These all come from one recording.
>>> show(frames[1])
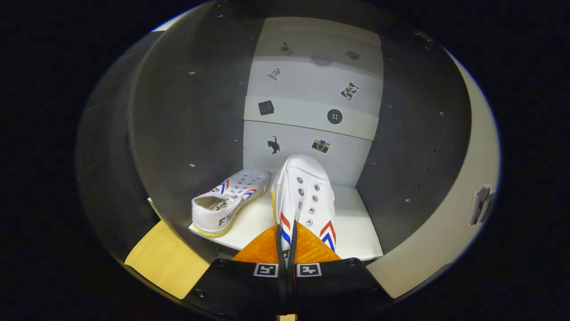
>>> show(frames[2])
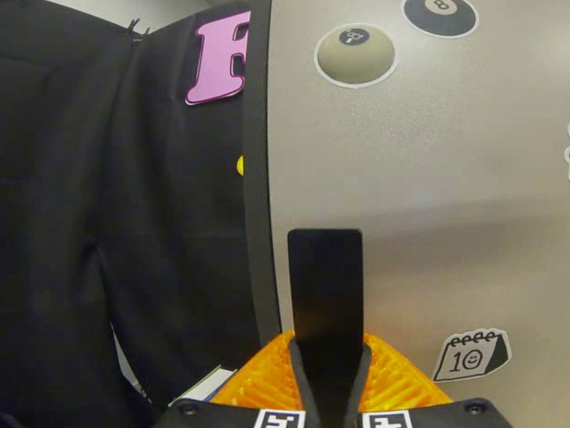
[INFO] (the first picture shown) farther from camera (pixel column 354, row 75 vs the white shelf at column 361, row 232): Pixel column 354, row 75
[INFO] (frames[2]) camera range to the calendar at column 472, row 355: 12 cm
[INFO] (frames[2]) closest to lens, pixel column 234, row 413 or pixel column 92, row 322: Pixel column 234, row 413
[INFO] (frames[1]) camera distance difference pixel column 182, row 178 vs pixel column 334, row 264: 11 cm
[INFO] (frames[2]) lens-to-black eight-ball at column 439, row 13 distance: 12 cm
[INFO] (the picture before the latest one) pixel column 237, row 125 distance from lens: 32 cm
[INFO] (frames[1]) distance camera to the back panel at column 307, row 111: 32 cm
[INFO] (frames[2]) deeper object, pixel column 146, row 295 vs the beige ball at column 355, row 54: Pixel column 146, row 295
